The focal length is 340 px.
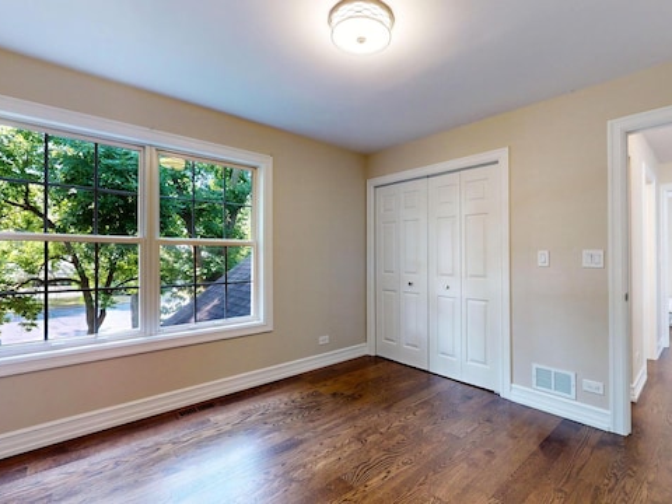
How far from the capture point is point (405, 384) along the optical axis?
10.4 feet

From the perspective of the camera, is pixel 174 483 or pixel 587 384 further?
pixel 587 384

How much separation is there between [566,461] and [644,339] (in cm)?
223

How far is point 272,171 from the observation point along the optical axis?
334cm

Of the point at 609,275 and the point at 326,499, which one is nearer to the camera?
the point at 326,499

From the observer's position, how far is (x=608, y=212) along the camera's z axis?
7.30ft

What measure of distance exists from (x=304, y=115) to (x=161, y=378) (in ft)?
7.97

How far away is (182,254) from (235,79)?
4.73 ft

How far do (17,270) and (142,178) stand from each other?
96 cm

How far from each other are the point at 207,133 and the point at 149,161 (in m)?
0.51

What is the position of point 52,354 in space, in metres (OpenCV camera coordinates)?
(-1.81, 0.66, 2.34)

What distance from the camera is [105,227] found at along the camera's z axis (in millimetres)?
2614

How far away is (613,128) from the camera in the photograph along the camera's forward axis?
7.24 ft

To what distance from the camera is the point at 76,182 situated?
8.25 feet

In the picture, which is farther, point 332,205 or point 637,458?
point 332,205

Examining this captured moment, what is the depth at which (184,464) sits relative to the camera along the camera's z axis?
206cm

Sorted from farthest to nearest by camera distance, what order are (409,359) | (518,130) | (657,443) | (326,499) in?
(409,359) → (518,130) → (657,443) → (326,499)

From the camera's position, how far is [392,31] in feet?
5.99

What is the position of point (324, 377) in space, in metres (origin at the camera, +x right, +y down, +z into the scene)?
(-0.10, 1.23, 3.39)

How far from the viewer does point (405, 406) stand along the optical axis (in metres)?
2.72

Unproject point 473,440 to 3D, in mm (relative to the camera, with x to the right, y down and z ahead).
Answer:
(914, 1237, 2189)

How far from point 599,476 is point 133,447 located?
2.76 m

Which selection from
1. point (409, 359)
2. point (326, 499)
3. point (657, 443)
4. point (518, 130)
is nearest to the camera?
point (326, 499)
